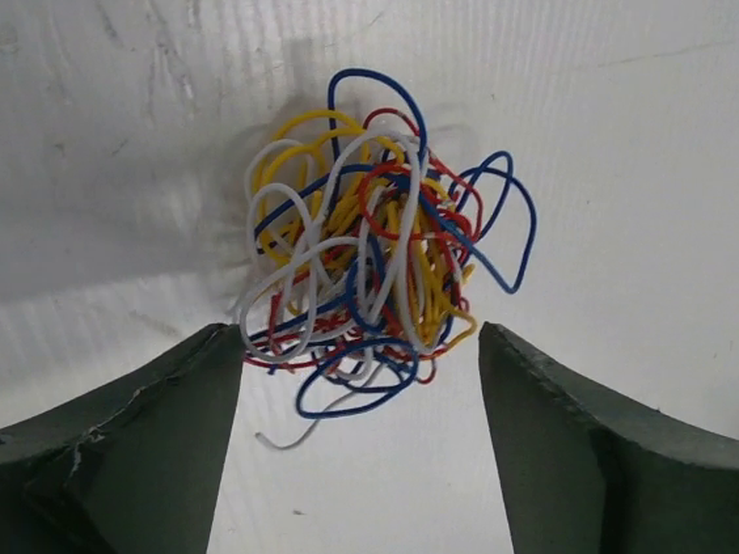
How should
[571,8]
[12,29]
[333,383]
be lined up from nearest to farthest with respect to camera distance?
[12,29], [571,8], [333,383]

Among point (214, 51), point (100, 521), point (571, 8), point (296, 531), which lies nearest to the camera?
point (100, 521)

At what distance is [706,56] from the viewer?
0.760ft

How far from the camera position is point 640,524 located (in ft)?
0.209

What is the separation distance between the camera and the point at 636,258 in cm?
28.1

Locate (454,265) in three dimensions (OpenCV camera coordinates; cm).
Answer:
(2.5, -0.3, 16.7)

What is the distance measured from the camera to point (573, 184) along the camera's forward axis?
23.1 cm

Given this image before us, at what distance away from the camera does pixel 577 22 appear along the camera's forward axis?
7.54 inches

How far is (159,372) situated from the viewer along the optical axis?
0.344ft

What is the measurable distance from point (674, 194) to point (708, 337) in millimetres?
149

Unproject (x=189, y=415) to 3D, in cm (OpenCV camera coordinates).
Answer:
(-3.4, 2.6, 10.7)

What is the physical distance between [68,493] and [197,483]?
0.168ft

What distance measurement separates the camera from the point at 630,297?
0.977 feet

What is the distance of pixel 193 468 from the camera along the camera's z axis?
0.361 ft

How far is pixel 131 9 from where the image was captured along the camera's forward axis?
0.130 meters

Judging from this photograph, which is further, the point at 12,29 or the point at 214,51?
the point at 214,51

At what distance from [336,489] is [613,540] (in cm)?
20.5

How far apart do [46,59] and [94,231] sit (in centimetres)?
4.4

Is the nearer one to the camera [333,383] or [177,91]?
[177,91]

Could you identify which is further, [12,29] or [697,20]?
[697,20]

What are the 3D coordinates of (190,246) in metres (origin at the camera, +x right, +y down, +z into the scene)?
(-0.053, -0.009, 0.166)

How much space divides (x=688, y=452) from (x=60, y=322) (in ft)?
0.509

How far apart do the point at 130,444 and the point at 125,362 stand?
0.338 ft
